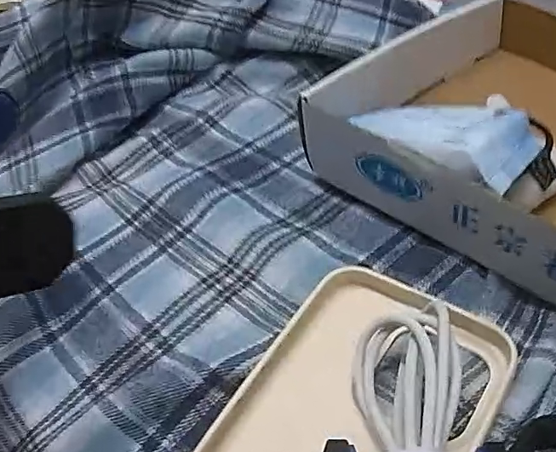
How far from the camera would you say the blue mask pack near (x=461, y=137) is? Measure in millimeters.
176 millimeters.
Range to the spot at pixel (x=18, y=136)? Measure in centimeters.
30.1 centimeters.
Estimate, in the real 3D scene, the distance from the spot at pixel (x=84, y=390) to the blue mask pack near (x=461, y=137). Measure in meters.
0.164 meters.
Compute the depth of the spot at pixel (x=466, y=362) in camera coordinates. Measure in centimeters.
16.0 centimeters.
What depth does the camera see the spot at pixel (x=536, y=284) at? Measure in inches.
6.7 inches.
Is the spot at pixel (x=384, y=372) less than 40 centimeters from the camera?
Yes.
